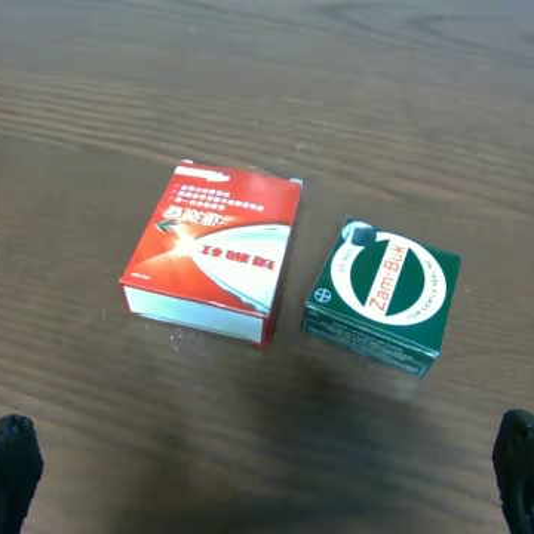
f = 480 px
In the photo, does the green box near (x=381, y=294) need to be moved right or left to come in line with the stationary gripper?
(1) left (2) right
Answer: 1
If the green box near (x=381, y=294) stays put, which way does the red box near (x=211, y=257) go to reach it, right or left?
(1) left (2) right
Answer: 2
